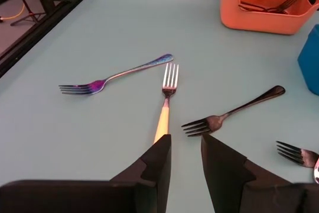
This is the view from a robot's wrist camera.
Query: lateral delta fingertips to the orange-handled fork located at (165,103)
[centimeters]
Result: Left 1.4cm.
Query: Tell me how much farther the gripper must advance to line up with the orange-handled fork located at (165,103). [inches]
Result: Around 7.3in.
